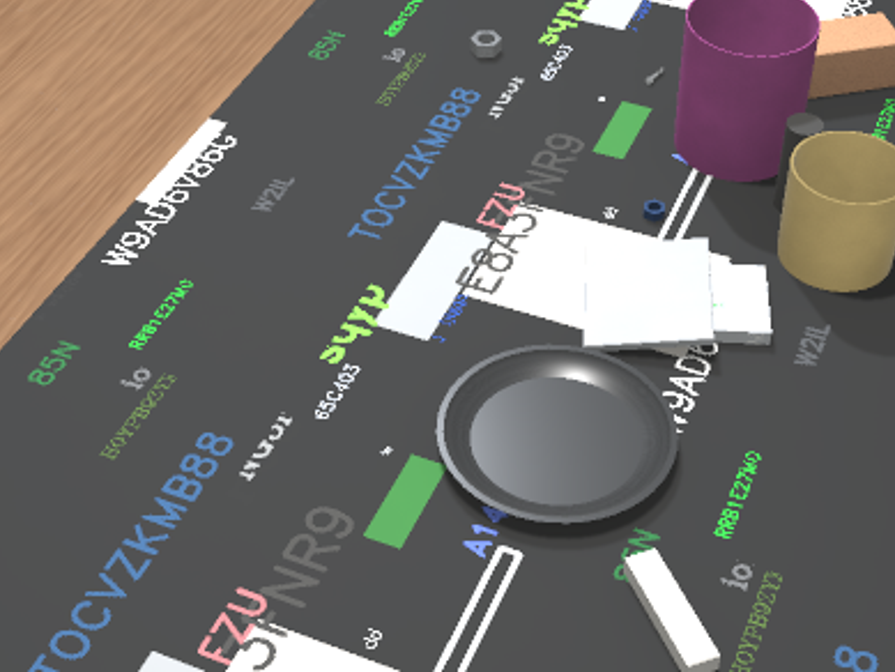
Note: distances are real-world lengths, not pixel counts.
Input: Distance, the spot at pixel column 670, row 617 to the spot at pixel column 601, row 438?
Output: 5.0 inches
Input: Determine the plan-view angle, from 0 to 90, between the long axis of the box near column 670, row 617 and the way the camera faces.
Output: 21 degrees
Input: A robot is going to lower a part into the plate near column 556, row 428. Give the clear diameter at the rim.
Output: 4.8 inches
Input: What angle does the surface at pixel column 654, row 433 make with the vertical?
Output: 65 degrees
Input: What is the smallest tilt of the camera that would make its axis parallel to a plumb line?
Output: 46 degrees
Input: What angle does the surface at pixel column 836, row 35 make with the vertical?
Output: 90 degrees
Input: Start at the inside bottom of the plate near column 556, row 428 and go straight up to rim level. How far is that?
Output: 0.3 inches
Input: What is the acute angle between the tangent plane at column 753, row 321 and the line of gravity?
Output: 88 degrees
